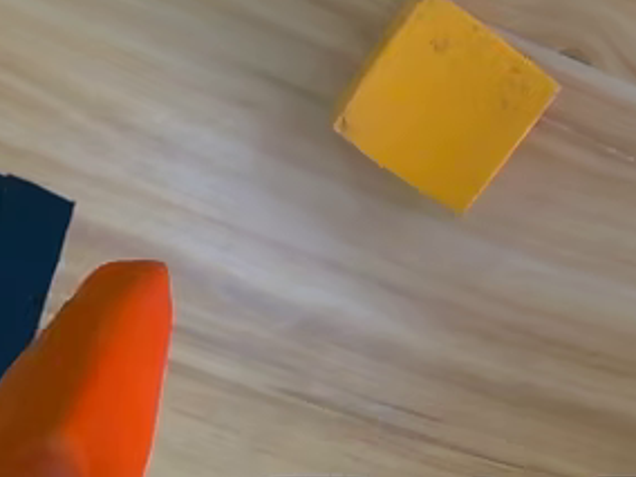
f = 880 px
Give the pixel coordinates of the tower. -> Not visible
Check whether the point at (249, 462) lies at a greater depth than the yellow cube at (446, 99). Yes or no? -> Yes
